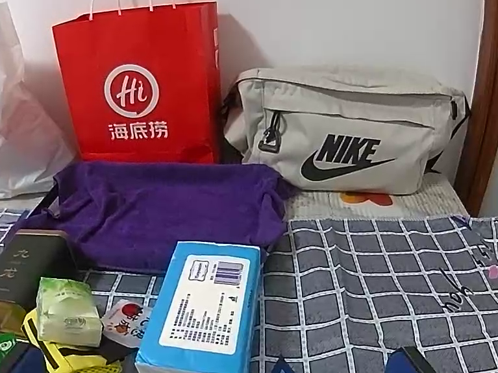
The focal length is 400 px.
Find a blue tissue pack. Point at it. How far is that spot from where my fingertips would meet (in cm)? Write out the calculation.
Where the fingertips would meet: pixel (219, 342), depth ≈ 12.9 cm
Blue tissue pack: pixel (195, 351), depth ≈ 31.5 cm
Forward = object depth - fingertip depth = 31.5 - 12.9 = 18.6 cm
Right of the fingertips ≈ -1.9 cm
Down from the fingertips ≈ 6.0 cm
Straight-line distance = sqrt(forward^2 + right^2 + down^2) = sqrt(18.6^2 + (-1.9)^2 + 6.0^2) = 19.6 cm
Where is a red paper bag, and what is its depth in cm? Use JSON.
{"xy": [141, 71], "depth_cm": 53.7}
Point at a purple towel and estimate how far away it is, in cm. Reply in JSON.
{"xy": [123, 216], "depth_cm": 56.3}
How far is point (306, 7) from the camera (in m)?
0.567
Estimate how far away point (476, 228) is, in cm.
49.6
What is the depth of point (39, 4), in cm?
58.3
